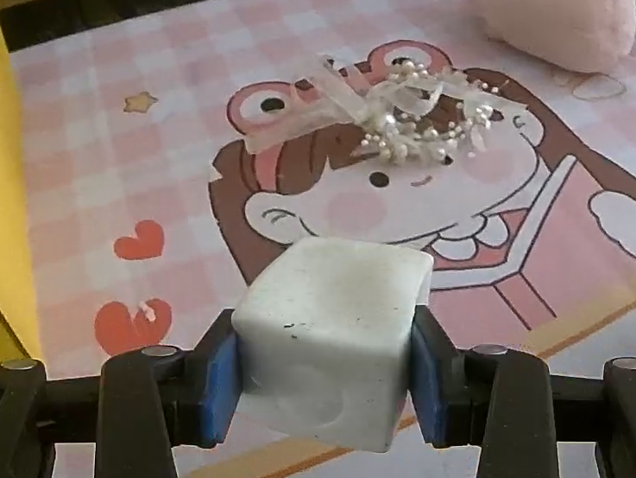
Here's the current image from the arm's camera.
[request] How far should the jaws open to grab the white cube at (x=325, y=320)?
[reply] 3.7 centimeters
[request] What's the depth of the white cube at (x=325, y=320) in this frame?
[reply] 13.0 centimeters
